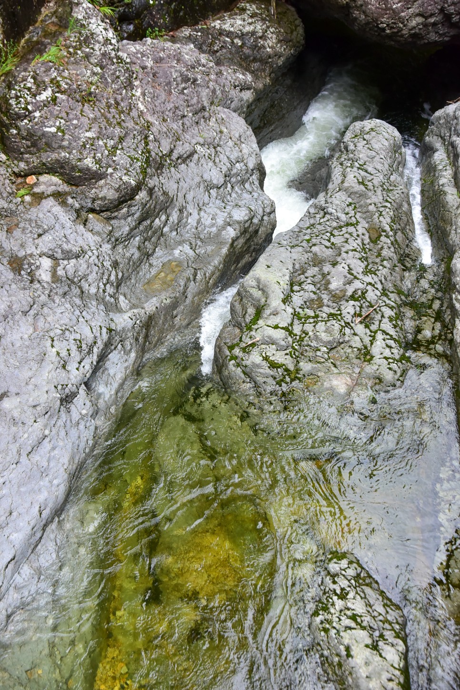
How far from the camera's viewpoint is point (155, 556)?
3.27 m

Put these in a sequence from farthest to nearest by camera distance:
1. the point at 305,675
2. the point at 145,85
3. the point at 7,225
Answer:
the point at 145,85 > the point at 7,225 > the point at 305,675

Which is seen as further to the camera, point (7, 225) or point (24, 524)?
point (7, 225)

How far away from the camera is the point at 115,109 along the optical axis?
4469 millimetres

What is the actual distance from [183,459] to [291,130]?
6.76 meters

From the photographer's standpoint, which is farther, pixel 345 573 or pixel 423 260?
pixel 423 260

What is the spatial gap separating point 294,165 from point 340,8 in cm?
273

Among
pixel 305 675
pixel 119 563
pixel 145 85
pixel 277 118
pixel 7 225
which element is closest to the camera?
pixel 305 675

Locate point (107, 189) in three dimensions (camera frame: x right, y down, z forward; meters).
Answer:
(-1.28, -1.63, 4.27)

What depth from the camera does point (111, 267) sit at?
424cm

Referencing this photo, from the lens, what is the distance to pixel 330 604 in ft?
9.41

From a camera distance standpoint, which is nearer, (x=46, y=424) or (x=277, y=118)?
(x=46, y=424)

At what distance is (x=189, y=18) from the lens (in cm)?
612

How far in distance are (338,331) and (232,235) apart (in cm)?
190

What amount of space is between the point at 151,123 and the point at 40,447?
3.79m

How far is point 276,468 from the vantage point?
362cm

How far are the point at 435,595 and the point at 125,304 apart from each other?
363cm

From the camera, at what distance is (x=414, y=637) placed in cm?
274

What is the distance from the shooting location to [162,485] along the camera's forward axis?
11.9 feet

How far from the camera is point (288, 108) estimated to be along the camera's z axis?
774 cm

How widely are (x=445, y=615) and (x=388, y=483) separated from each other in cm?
95

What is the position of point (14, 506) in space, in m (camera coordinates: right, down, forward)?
(-1.59, 1.19, 3.01)

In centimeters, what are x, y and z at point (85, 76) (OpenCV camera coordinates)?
(-153, -283, 429)
